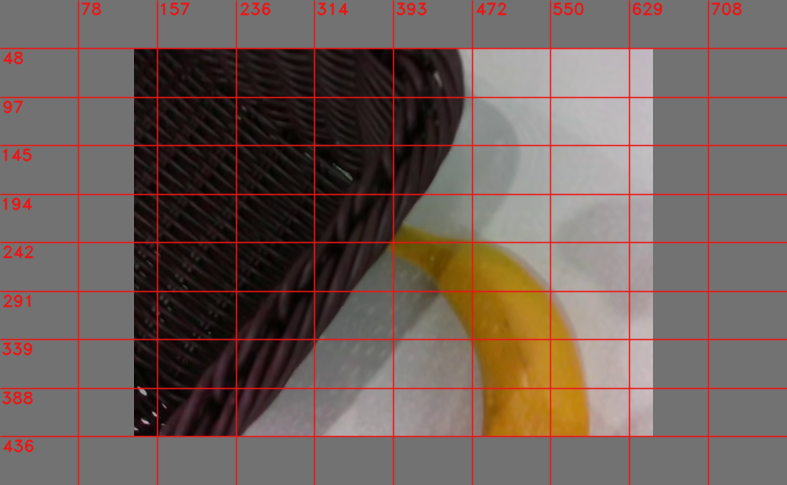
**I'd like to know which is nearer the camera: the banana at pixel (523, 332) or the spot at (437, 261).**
the banana at pixel (523, 332)

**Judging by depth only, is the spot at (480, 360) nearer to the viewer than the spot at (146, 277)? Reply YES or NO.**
YES

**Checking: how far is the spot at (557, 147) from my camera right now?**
About 22 cm from the camera.

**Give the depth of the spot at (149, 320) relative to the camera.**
Approximately 22 cm.

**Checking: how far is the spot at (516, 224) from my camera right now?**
Its depth is about 21 cm.

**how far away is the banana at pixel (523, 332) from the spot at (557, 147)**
Looks like 9 cm.

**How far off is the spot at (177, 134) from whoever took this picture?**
The spot at (177, 134) sits about 23 cm away.

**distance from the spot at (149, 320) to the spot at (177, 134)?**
Estimated: 9 cm.

